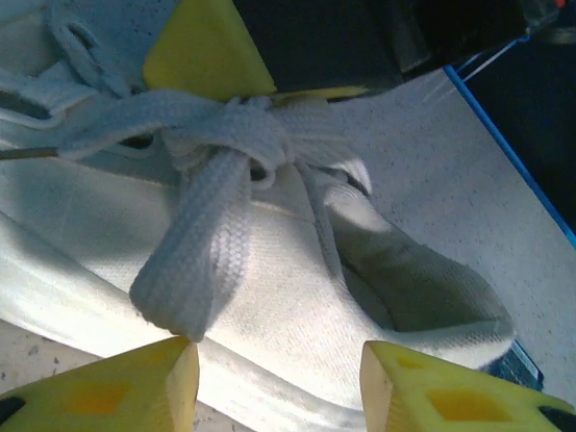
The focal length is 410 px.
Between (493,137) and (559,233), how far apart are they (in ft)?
0.49

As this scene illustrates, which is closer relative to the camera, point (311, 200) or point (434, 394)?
point (434, 394)

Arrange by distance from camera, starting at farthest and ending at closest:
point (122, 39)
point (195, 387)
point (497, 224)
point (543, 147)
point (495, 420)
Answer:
point (543, 147) > point (497, 224) > point (122, 39) > point (195, 387) > point (495, 420)

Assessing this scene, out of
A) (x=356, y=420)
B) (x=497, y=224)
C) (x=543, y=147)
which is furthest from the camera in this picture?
(x=543, y=147)

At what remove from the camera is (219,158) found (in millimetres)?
92

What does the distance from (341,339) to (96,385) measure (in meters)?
0.07

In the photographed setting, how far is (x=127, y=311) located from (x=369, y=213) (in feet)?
0.28

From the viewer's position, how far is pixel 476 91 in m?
0.63

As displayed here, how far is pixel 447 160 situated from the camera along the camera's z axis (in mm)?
418

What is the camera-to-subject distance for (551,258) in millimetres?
468

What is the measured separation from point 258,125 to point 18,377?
0.11 meters

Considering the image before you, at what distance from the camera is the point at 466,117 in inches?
20.84

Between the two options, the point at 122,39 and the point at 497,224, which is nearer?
the point at 122,39

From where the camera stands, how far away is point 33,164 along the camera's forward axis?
10.7 centimetres

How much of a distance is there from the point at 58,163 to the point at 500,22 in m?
0.12

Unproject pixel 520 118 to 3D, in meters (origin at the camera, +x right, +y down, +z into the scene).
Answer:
(0.341, -0.144, 0.602)

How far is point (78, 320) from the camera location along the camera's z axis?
0.12 m

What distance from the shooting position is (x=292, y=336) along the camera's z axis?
11.7 cm

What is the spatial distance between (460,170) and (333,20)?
0.37 m

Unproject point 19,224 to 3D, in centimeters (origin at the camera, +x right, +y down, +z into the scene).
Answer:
(-7.1, 0.2, 10.4)

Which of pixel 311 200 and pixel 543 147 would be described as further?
pixel 543 147

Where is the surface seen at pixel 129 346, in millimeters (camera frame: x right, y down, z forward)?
(-50, 41, 125)

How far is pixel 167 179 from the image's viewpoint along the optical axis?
0.11 metres
